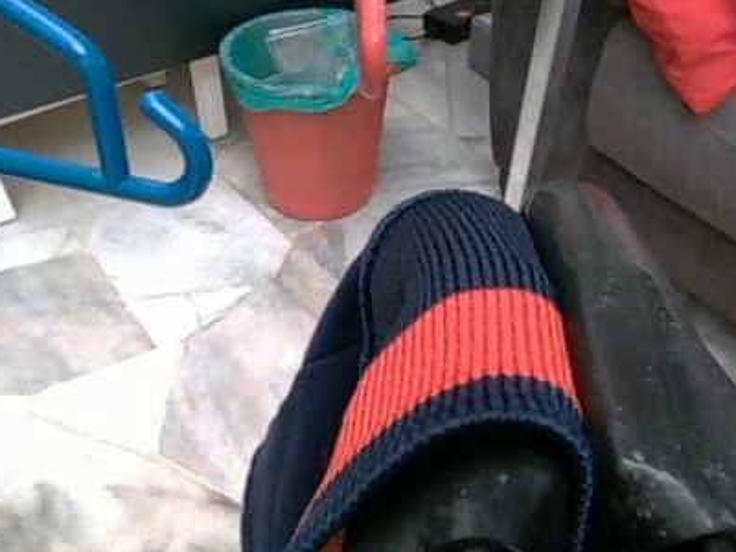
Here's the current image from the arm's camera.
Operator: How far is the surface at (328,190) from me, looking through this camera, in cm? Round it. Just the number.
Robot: 118
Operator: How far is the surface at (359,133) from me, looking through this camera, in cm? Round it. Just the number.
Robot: 112
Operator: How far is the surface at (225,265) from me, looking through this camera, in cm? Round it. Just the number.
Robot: 115
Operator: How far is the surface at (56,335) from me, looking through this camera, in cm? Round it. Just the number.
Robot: 105
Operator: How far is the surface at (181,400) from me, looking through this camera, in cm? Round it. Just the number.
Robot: 97
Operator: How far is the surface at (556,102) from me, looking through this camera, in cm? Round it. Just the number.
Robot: 61
